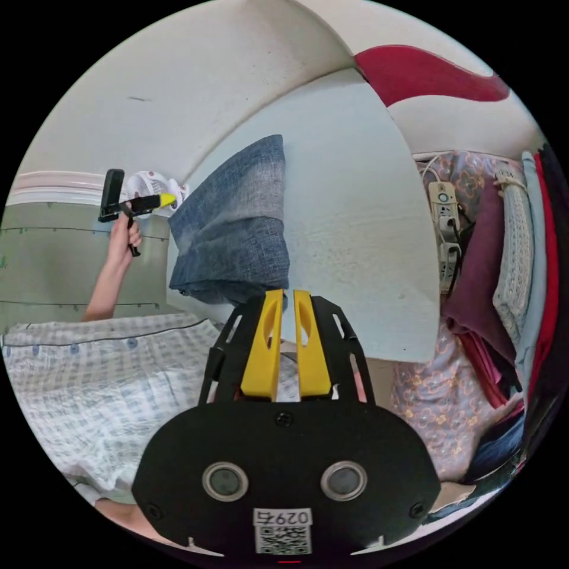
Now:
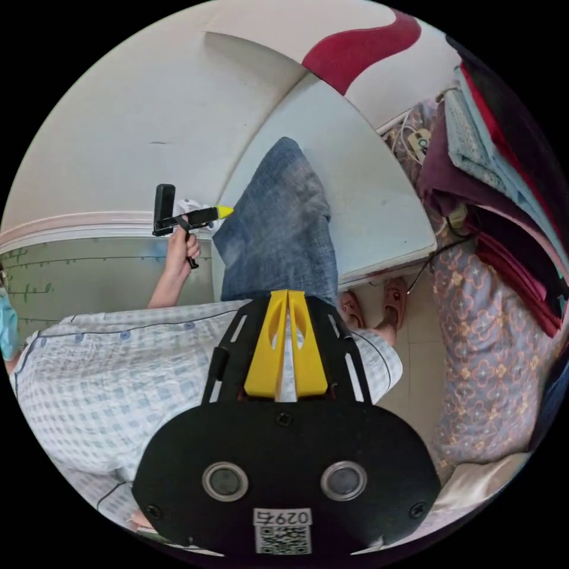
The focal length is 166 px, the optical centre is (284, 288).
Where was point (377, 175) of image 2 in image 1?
[409, 260]
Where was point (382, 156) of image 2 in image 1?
[424, 238]
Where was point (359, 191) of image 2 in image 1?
[379, 267]
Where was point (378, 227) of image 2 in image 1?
[384, 323]
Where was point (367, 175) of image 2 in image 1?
[397, 252]
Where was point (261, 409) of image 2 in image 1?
on the gripper
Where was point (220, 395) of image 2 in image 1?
on the gripper
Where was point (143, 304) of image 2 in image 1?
[86, 290]
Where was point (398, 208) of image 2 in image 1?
[415, 314]
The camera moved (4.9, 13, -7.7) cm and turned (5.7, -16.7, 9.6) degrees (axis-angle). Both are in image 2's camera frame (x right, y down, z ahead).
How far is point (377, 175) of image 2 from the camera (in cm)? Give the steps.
Match in image 1: (409, 260)
Lens distortion: too large to triangulate
Depth ≈ 20.6 cm
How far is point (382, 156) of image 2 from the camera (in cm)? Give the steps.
Match in image 1: (424, 238)
Lens distortion: too large to triangulate
Depth ≈ 19.1 cm
